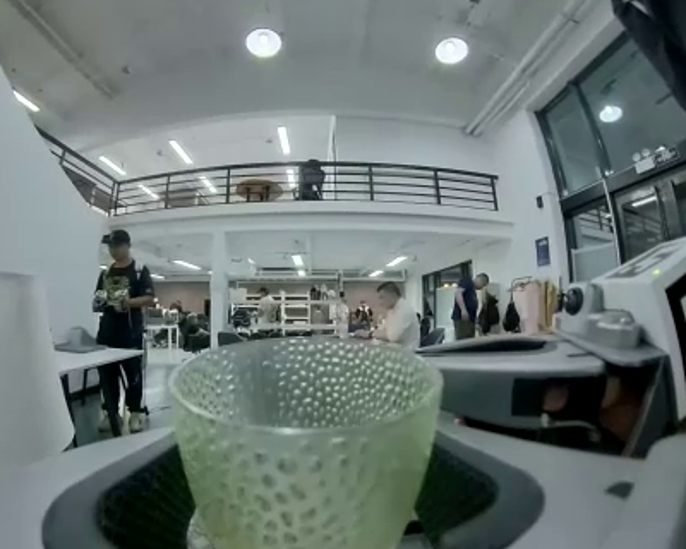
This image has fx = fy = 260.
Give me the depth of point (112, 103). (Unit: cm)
379.1 centimeters

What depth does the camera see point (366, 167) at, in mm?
4640 millimeters

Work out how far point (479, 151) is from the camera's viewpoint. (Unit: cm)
510.6 centimeters

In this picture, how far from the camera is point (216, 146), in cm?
610.9 centimeters

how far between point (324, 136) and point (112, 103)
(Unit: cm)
506.8 centimeters

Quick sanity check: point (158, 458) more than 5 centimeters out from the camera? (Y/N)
Y

